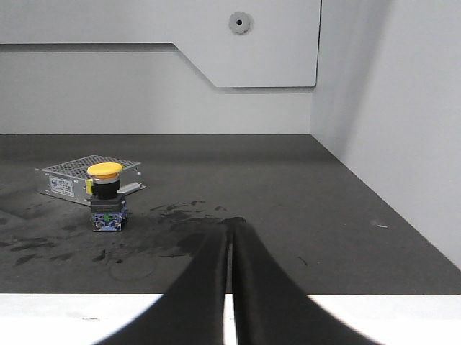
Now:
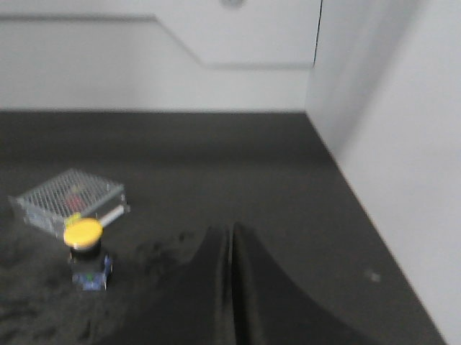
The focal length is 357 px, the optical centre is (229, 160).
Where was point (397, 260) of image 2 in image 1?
[403, 214]
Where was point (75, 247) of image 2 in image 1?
[97, 181]
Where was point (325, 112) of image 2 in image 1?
[328, 121]
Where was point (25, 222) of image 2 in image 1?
[47, 193]
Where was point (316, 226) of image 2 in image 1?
[322, 196]
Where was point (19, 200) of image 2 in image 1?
[43, 170]
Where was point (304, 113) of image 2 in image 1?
[309, 134]
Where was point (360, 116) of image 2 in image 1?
[359, 105]
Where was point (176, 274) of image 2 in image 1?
[188, 223]
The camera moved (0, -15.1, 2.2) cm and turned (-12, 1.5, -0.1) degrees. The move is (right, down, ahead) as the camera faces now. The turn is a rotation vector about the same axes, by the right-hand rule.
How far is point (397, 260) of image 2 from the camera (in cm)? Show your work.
Same point in image 1: (403, 214)
Lens distortion: small
Corrected for the turn = (403, 214) rotated by (12, -1.5, 0.1) degrees = (390, 139)
Parallax in y = 139 - 260 = -121 px
Pixels from centre = 139 - 160 = -21 px
Depth = (focal length · move down - pixels from centre · move ahead) / parallax = (357 · (-15.1) - (-21) · 2.2) / (-121) = (-5390.7 - (-46.2)) / (-121) = -5344.5 / (-121) = 44.2 cm
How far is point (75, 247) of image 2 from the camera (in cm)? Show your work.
Same point in image 1: (97, 181)
Lens distortion: small
Corrected for the turn = (97, 181) rotated by (12, -1.5, 0.1) degrees = (85, 105)
Parallax in y = 105 - 247 = -142 px
Pixels from centre = 105 - 160 = -55 px
Depth = (focal length · move down - pixels from centre · move ahead) / parallax = (357 · (-15.1) - (-55) · 2.2) / (-142) = (-5390.7 - (-121)) / (-142) = -5269.7 / (-142) = 37.1 cm
